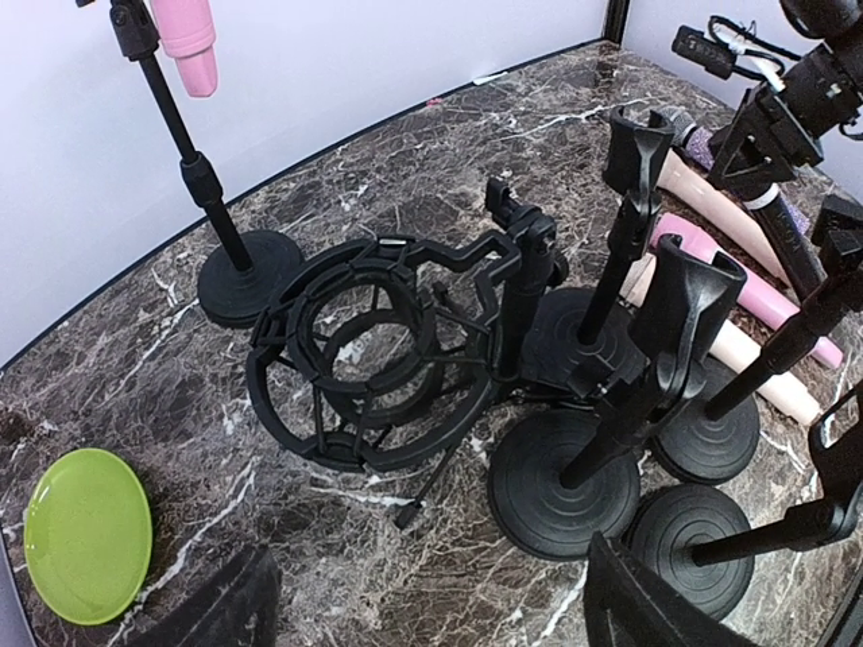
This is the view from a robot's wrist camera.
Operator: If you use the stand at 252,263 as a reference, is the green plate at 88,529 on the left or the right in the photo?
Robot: Left.
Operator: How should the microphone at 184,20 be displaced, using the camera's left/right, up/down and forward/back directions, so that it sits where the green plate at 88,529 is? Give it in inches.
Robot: Left 5.9 in, down 13.2 in and forward 4.0 in.
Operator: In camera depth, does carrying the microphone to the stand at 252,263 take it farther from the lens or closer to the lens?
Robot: Farther.
